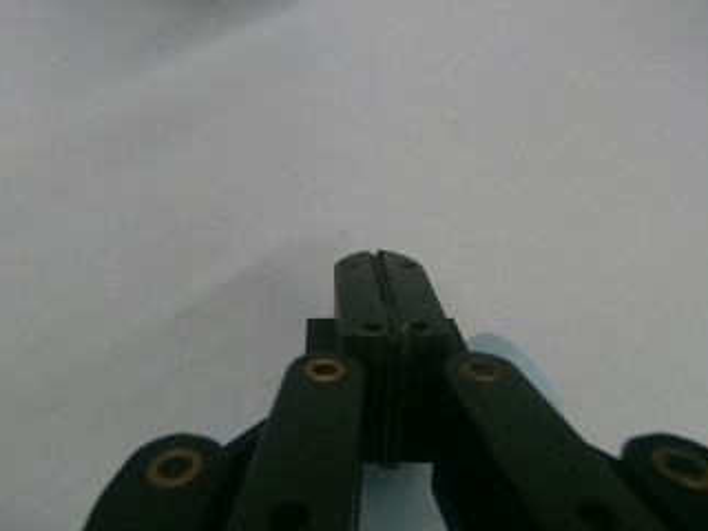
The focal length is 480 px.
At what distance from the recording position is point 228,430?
10.7cm

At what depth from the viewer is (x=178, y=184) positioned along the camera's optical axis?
131 mm

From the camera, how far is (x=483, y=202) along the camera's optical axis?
0.148 m

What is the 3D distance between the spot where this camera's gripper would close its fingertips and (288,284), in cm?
2.3

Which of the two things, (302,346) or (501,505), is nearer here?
(501,505)

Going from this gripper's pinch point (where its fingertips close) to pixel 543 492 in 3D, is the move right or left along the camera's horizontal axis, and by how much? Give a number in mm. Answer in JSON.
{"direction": "right", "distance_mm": 16}

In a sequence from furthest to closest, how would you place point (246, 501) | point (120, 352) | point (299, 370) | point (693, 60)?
point (693, 60), point (120, 352), point (299, 370), point (246, 501)

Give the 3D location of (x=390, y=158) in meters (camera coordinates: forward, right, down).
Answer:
(0.148, 0.011, -0.033)

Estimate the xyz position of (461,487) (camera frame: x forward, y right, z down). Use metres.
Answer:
(0.069, 0.015, 0.031)

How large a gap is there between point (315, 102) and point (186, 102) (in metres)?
0.040

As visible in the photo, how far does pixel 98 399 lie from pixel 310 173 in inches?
3.19

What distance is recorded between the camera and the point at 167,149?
0.442 ft

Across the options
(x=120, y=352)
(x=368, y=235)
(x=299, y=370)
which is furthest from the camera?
(x=368, y=235)

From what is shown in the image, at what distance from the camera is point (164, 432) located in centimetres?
10.4

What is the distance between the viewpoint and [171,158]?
0.134 meters

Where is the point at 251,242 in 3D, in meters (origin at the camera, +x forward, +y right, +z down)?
(0.128, -0.028, -0.006)

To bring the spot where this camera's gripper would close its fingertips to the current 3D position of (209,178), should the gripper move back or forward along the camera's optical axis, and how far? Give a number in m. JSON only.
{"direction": "forward", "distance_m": 0.020}

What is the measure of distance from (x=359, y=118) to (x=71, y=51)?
92mm

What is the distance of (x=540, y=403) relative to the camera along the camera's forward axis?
6.5 centimetres

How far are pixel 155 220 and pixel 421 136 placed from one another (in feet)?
0.279

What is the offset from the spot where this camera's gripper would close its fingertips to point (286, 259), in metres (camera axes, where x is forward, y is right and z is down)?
(0.014, -0.021, -0.009)

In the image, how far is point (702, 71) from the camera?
195 mm

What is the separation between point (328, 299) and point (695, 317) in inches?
4.27

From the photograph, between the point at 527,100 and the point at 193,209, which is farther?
the point at 527,100

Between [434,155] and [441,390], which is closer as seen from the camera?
[441,390]

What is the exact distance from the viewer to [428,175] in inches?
5.84

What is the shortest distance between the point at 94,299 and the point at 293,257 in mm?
50
